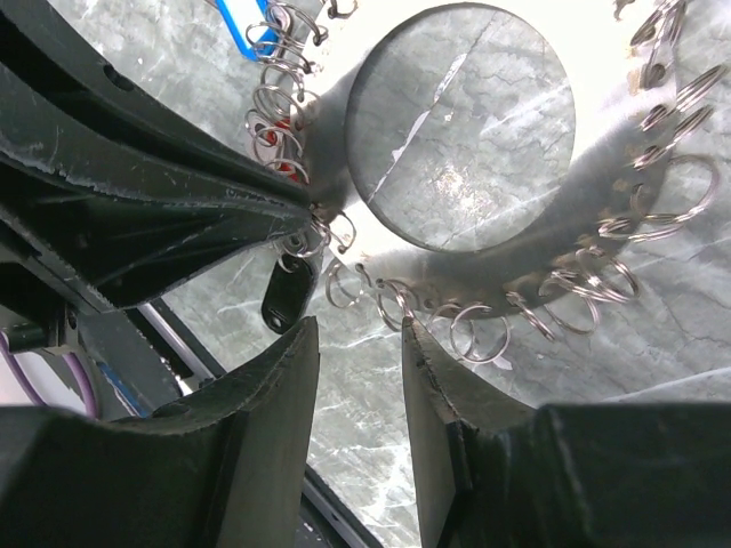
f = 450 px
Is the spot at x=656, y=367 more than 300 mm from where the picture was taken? No
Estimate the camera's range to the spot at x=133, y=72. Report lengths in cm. About 23.9 cm
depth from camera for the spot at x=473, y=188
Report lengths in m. About 0.166 m
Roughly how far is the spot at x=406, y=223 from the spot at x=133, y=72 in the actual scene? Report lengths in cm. About 17.6 cm
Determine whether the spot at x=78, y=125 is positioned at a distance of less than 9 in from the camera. Yes
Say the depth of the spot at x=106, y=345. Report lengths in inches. About 12.8 in
